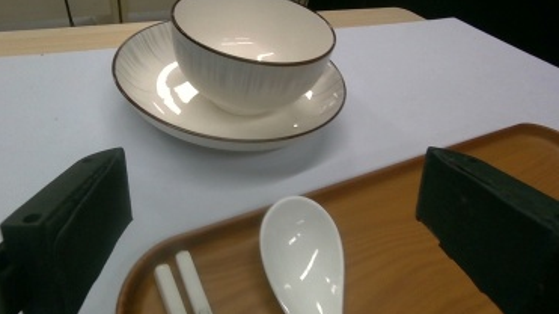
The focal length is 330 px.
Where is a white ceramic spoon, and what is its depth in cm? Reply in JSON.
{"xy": [300, 242], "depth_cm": 16.3}
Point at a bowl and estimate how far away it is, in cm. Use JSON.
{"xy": [253, 43], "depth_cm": 27.1}
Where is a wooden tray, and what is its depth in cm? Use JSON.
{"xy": [409, 284], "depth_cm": 17.0}
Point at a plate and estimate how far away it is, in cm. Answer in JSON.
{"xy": [154, 85], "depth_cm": 26.6}
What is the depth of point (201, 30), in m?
0.252
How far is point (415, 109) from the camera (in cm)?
30.9
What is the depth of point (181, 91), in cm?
27.0
